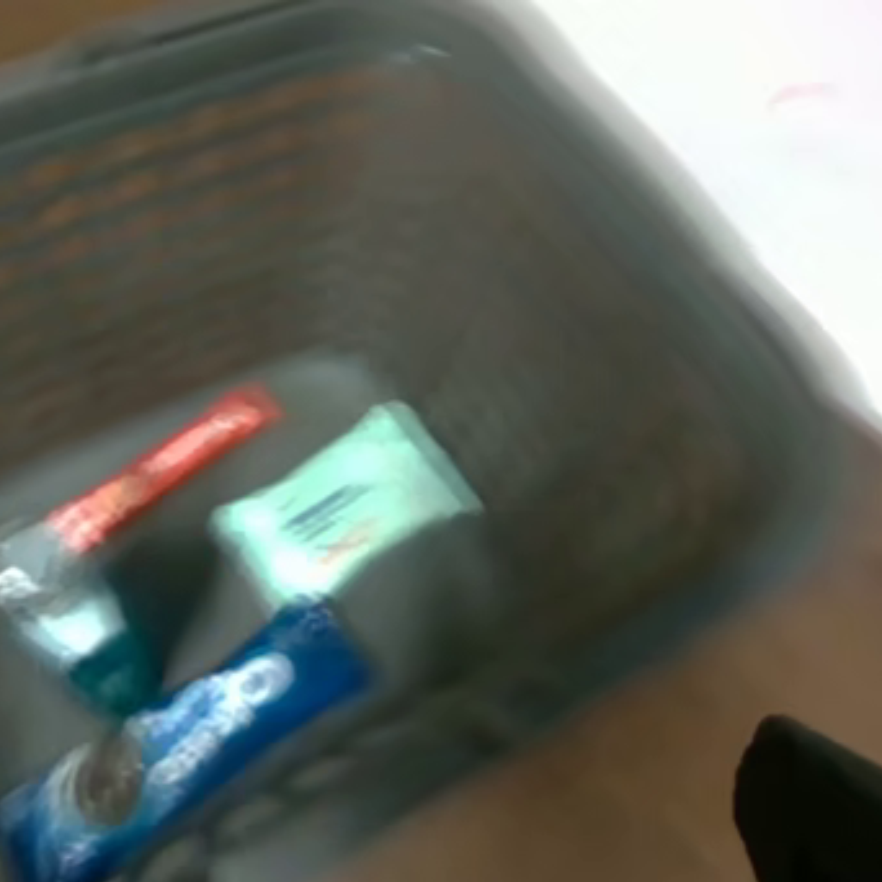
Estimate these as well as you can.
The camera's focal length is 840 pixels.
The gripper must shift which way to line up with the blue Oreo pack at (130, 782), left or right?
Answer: Left
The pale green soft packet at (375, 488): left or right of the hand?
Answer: Right
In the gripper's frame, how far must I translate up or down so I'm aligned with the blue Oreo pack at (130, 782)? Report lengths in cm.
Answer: Down 25.2cm
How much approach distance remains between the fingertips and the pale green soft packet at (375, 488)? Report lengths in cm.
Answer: Approx. 38.0cm
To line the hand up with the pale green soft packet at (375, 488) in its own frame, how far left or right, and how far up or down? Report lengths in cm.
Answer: Right 2.5cm and down 16.4cm
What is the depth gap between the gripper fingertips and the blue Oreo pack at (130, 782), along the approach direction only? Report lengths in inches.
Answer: Approx. 9.1in
